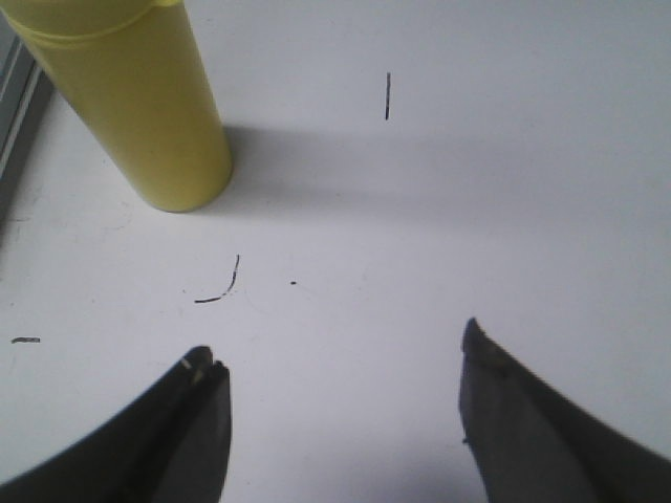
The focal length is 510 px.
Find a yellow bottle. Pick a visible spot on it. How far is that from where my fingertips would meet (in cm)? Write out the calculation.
Where the fingertips would meet: pixel (345, 380), depth ≈ 11.7 cm
Yellow bottle: pixel (122, 58), depth ≈ 19.6 cm
Forward = object depth − fingertip depth = 19.6 − 11.7 = 7.9 cm
Right of the fingertips ≈ -8.2 cm
Down from the fingertips ≈ -10.0 cm
Straight-line distance = √(forward² + right² + down²) = √(7.9² + (-8.2)² + (-10.0)²) = 15.2 cm
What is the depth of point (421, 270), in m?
0.305
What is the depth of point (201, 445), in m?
0.096
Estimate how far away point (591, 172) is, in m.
0.332
